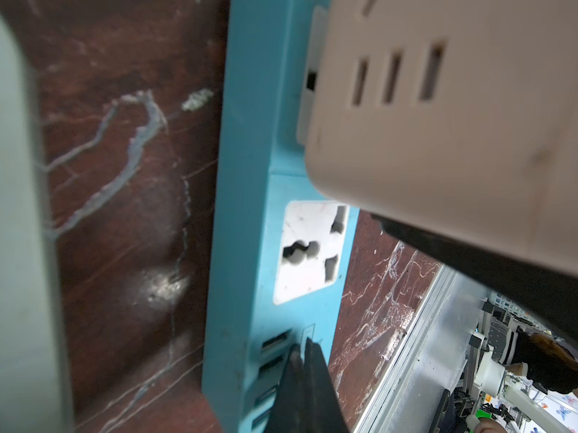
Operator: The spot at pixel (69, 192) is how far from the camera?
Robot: Roughly 0.068 m.
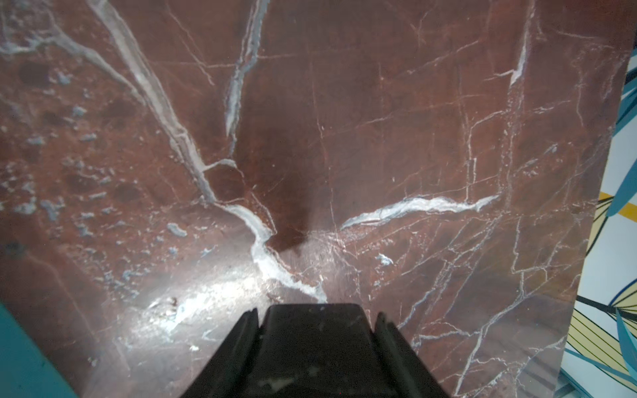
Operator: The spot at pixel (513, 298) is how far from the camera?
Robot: Roughly 0.220 m.
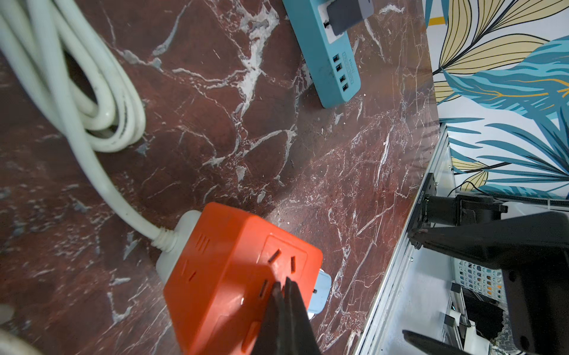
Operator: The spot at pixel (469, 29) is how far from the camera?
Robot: Roughly 0.498 m.
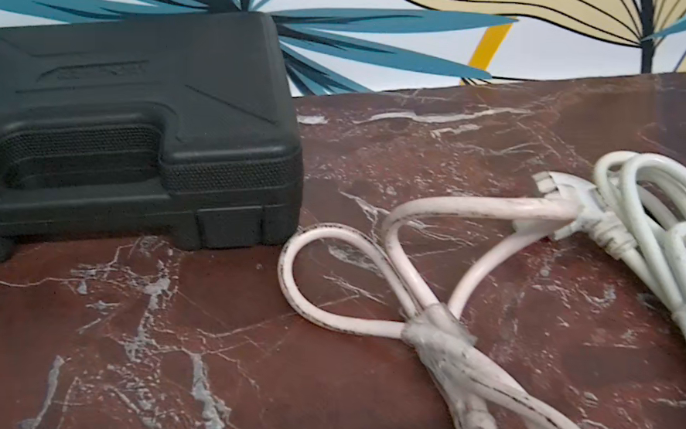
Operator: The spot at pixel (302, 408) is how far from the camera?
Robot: Roughly 0.217 m.
